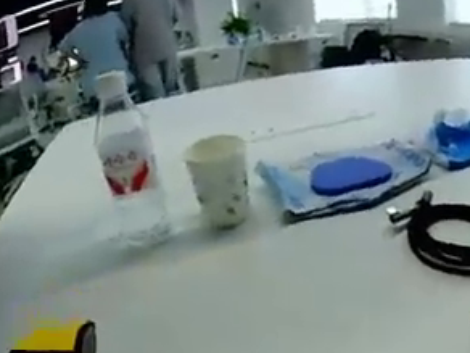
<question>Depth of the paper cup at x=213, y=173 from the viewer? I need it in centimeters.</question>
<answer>around 31.9 cm</answer>
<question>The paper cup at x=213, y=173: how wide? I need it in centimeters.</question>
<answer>around 5.3 cm</answer>
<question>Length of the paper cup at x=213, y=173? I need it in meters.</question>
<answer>around 0.102 m</answer>
